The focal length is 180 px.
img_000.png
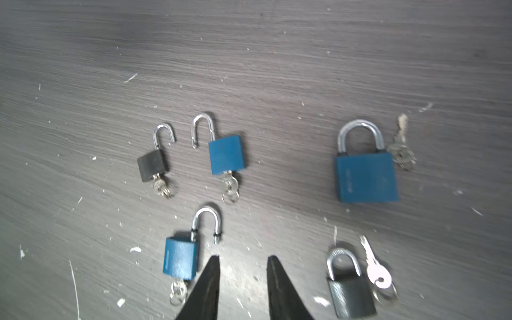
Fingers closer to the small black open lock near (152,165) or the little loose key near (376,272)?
the little loose key

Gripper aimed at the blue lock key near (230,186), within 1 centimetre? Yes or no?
no

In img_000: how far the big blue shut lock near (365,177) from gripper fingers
~12.8 centimetres

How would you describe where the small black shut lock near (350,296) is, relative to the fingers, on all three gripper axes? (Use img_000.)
9.2 centimetres right, then 7.7 centimetres down, then 2.5 centimetres forward

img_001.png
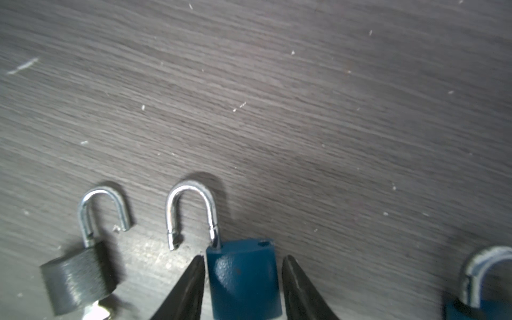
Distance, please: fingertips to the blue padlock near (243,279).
~0.8 centimetres

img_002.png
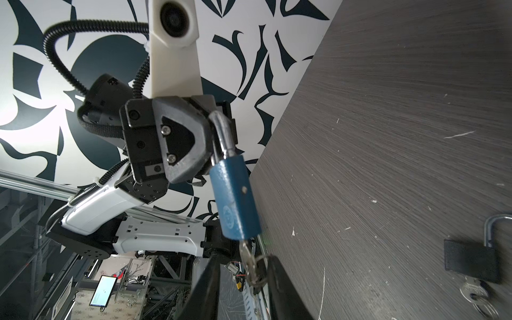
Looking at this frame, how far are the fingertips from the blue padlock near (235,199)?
~3.8 centimetres

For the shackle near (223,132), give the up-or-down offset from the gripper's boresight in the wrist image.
6.0 centimetres up

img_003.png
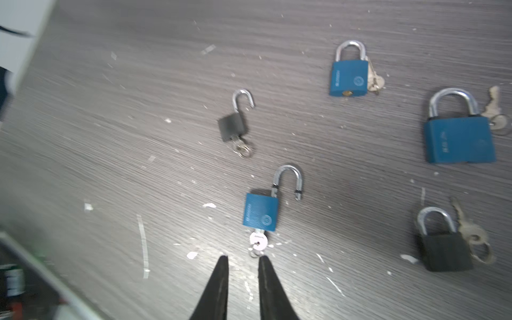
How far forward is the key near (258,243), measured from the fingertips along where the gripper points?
~8.1 centimetres

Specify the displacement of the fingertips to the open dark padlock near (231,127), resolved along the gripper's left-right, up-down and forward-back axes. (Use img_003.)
1.4 centimetres left, then 2.2 centimetres up, then 16.0 centimetres forward

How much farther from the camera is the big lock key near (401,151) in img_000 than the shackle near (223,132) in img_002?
7.5 centimetres

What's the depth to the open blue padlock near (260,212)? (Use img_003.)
~19.9 centimetres

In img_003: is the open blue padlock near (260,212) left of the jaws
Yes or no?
no

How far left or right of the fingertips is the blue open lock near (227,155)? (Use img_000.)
1.6 centimetres left

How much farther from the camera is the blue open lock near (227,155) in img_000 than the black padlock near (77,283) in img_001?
9.1 centimetres

